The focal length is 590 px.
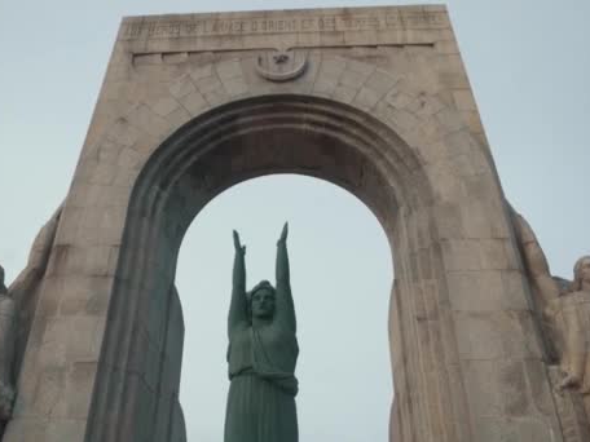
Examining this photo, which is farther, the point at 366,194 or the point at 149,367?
the point at 366,194

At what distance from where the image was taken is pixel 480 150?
1010 cm

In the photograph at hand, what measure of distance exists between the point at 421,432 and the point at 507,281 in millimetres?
2475

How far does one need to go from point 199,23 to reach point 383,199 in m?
5.21

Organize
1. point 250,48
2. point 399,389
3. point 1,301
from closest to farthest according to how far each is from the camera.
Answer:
point 1,301
point 399,389
point 250,48

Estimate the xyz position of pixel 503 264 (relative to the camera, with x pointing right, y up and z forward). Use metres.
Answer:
(3.03, -0.63, 8.74)

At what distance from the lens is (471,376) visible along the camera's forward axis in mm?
7774

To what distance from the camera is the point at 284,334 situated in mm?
8711

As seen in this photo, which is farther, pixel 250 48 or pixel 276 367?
pixel 250 48

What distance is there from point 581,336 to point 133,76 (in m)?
8.73

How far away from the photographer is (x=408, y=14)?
12.2 meters

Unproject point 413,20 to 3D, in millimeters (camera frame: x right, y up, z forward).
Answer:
(2386, 4063, 12097)

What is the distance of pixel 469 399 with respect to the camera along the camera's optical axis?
763 centimetres

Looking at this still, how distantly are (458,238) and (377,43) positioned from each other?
469 cm

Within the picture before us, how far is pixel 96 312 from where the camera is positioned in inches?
327

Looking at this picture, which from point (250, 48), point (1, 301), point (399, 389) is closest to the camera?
point (1, 301)

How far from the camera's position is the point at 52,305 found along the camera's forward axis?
330 inches

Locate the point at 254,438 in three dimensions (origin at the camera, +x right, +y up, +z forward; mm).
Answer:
(-547, -2921, 7950)

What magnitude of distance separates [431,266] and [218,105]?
474cm

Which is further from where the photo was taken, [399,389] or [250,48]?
[250,48]

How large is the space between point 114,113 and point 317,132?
3.75 m

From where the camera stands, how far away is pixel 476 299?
843 centimetres

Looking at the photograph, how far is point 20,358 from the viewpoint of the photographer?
8.07 m
